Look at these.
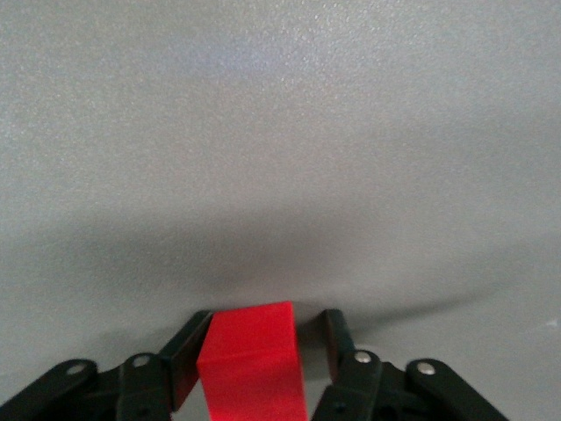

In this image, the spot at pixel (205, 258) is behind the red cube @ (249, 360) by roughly 29 millimeters.
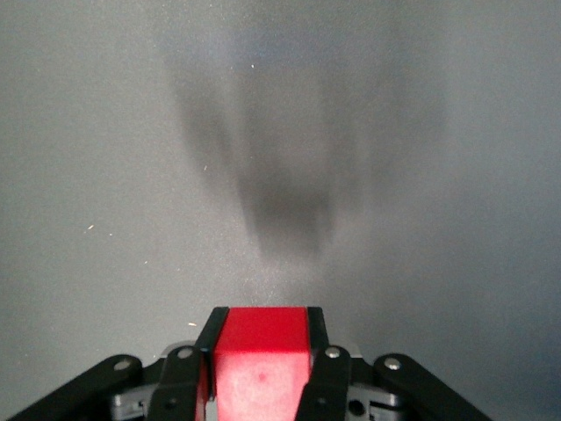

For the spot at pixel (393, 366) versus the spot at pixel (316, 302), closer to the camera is the spot at pixel (393, 366).
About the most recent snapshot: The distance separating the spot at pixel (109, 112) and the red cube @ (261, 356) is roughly 154 millimeters.
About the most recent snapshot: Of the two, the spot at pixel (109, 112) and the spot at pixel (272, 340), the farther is the spot at pixel (109, 112).
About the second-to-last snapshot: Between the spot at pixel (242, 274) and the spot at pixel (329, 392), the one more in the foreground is the spot at pixel (329, 392).
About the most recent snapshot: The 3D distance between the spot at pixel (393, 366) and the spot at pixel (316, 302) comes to 120 millimeters.
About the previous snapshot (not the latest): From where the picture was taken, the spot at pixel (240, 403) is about 114 millimeters away.
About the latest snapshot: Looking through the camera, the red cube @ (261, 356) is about 118 millimeters away.
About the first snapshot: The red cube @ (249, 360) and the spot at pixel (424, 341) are 85 millimeters apart.
